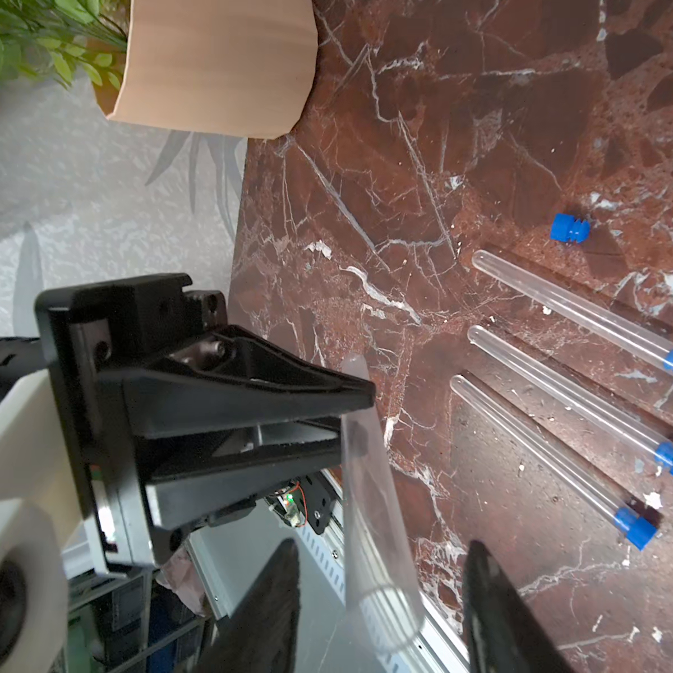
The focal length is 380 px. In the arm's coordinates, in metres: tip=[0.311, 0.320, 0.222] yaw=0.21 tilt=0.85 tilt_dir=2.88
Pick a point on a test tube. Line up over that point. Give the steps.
Test tube: pixel (627, 335)
Where the gripper would land: (618, 396)
Offset right in the picture ≈ 0.005 m
Offset up in the picture ≈ 0.039 m
Picture right, in the arm's axes = (cos(yaw), sin(yaw)) = (cos(0.21), sin(0.21)) = (0.978, 0.208)
Picture up, in the arm's axes = (-sin(yaw), cos(yaw)) = (-0.208, 0.978)
Move = offset right · picture right + offset up · picture up = 0.005 · (0.978, 0.208) + 0.039 · (-0.208, 0.978) = (-0.003, 0.039) m
New position = tip + move = (0.311, 0.320) + (-0.003, 0.039) = (0.308, 0.359) m
Distance to move = √((-0.003)² + 0.039²) = 0.039 m
Lined up before the move (within 0.02 m)? 0.039 ≥ 0.02, so no
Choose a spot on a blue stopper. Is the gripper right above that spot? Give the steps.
Blue stopper: pixel (639, 531)
Where the gripper would land: (618, 396)
Offset right in the picture ≈ 0.019 m
Offset up in the picture ≈ -0.072 m
Picture right, in the arm's axes = (cos(yaw), sin(yaw)) = (cos(0.21), sin(0.21)) = (0.978, 0.208)
Picture up, in the arm's axes = (-sin(yaw), cos(yaw)) = (-0.208, 0.978)
Move = offset right · picture right + offset up · picture up = 0.019 · (0.978, 0.208) + (-0.072) · (-0.208, 0.978) = (0.034, -0.066) m
New position = tip + move = (0.311, 0.320) + (0.034, -0.066) = (0.345, 0.254) m
Distance to move = √(0.034² + (-0.066)²) = 0.074 m
Lined up (within 0.02 m)? 0.074 ≥ 0.02, so no
